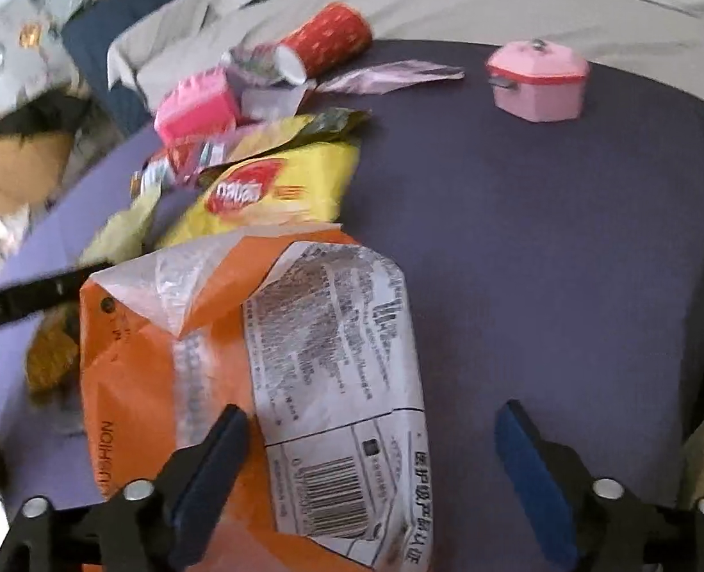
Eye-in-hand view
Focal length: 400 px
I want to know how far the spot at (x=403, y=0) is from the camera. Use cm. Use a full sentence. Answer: The distance between the camera and the spot at (x=403, y=0) comes out to 60.4 centimetres.
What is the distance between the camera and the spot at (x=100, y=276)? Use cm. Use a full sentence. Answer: The camera depth at the spot at (x=100, y=276) is 14.8 centimetres.
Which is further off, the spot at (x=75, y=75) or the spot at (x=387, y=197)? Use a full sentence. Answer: For the spot at (x=75, y=75) versus the spot at (x=387, y=197), the deeper object is the spot at (x=75, y=75).
